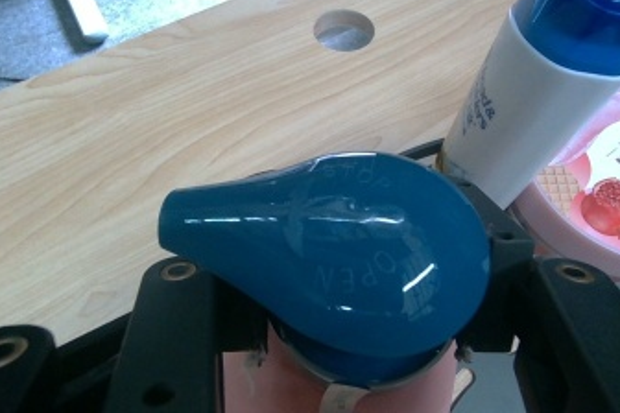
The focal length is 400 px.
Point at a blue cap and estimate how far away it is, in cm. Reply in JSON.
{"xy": [593, 15], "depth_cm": 9.6}
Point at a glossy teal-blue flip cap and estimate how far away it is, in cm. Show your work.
Pixel: (344, 235)
Endpoints: (179, 255), (488, 255)
Span in pixels = 488 - 179 = 309 px
Physical span ≈ 5.7 cm
Depth = focal length × physical span / span in pixels = 400 × 5.7 / 309 = 7.4 cm
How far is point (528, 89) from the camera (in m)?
0.120
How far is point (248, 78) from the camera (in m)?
0.303
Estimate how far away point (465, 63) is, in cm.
31.2
